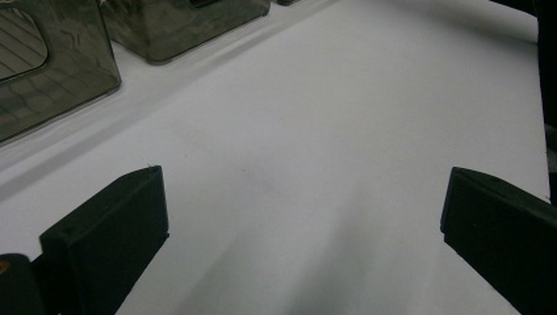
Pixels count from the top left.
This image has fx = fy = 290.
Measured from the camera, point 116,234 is 0.066 m away.
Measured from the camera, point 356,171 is 0.173 m away.
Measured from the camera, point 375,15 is 0.339 m away.
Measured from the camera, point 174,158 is 0.158 m away.
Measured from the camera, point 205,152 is 0.164 m away.
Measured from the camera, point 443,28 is 0.347 m away.
